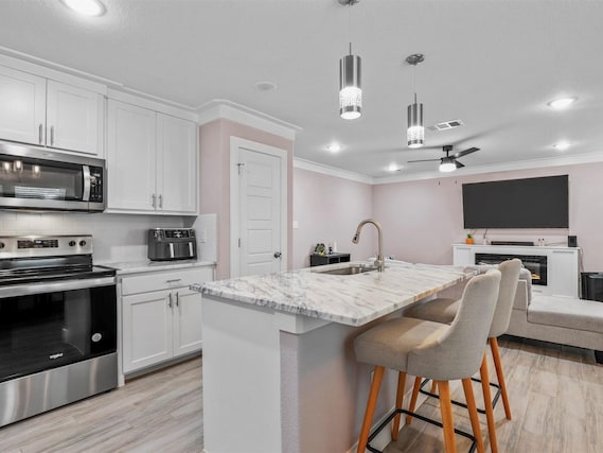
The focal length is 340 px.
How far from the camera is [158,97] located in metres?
3.04

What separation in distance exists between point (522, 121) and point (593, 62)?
1363 mm

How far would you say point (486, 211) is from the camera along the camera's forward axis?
6312 mm

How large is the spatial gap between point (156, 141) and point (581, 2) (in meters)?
3.13

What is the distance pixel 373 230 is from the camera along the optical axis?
300 inches

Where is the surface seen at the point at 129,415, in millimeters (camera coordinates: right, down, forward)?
(-1124, 1234, 2231)

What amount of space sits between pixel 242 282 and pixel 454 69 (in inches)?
86.2

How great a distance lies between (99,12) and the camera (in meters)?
1.85

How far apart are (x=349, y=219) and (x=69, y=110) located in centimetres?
526

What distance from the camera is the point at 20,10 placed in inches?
72.3

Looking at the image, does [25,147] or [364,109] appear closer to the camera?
[25,147]

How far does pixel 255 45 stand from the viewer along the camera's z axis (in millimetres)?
2220

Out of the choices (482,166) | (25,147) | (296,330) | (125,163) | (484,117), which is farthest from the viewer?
(482,166)

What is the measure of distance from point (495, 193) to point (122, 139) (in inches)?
237

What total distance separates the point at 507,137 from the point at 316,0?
3677 mm

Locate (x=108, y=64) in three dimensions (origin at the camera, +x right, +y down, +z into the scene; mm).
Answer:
(-1381, -1160, 2440)

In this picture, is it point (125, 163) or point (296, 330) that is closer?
point (296, 330)

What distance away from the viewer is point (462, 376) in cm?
141

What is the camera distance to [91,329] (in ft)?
8.10

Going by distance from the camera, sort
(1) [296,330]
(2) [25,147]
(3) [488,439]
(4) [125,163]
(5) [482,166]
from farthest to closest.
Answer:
(5) [482,166] → (4) [125,163] → (2) [25,147] → (3) [488,439] → (1) [296,330]

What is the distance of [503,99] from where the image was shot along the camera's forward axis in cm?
314

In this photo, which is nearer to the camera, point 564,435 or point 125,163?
point 564,435

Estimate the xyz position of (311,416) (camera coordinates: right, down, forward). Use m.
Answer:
(0.04, 0.78, 1.41)
